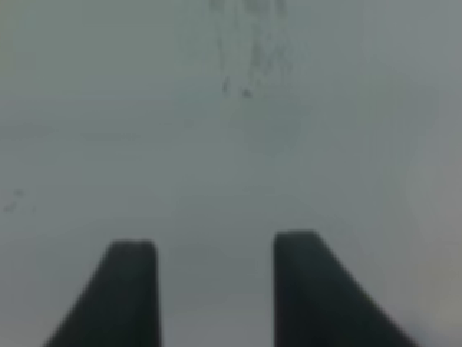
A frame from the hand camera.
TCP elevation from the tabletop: 9.4in
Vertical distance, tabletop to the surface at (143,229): 0.0in
